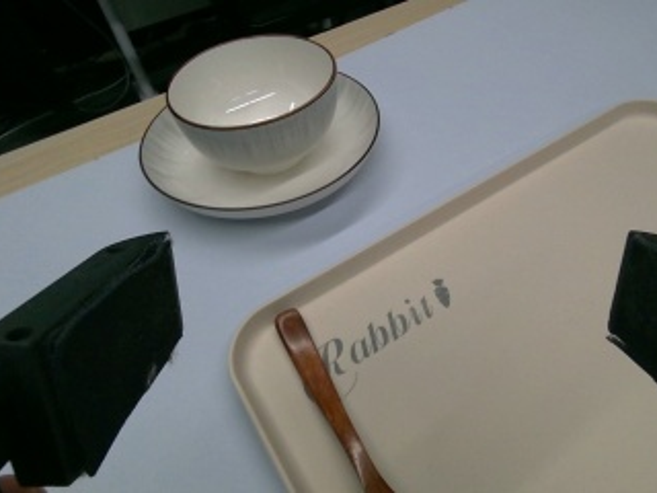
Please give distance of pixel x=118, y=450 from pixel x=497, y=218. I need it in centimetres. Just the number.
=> 25.6
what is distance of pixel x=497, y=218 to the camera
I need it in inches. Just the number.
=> 11.3
